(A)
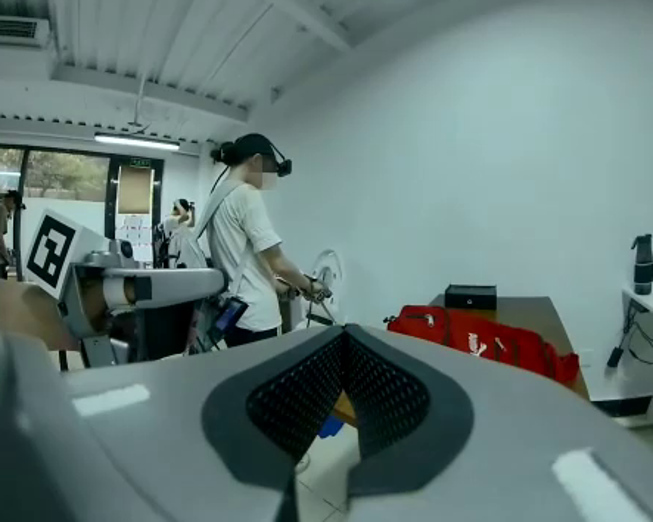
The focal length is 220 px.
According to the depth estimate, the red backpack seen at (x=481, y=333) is 0.5 metres from the camera.
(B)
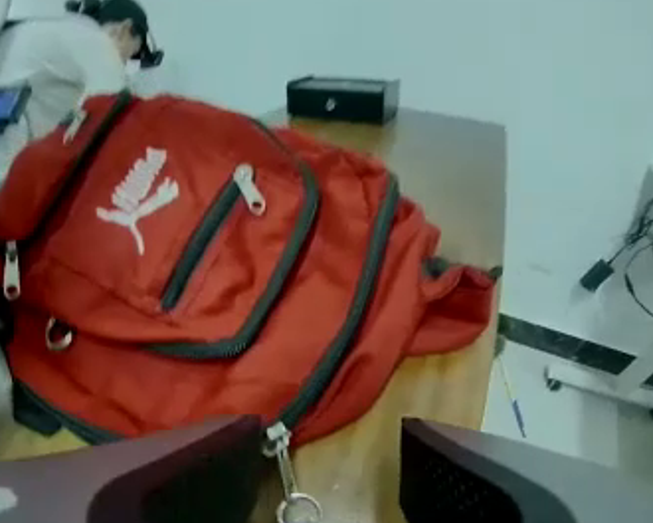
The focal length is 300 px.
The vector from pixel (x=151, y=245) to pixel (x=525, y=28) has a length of 0.8 metres.
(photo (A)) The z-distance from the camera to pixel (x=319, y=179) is 1.7 metres.
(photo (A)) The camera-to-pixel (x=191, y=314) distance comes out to 0.2 metres.
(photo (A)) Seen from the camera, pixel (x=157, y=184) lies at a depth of 3.5 metres.
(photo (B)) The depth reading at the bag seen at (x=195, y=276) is 0.2 metres.
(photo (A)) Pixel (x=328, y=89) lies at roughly 1.6 metres from the camera.
